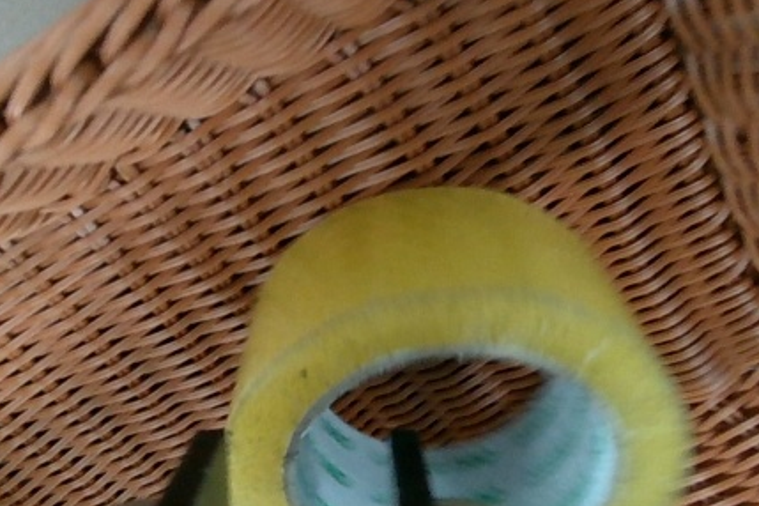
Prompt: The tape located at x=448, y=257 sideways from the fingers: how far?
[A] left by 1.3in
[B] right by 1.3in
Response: [B]

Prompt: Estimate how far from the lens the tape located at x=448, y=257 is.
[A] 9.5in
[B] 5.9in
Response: [B]

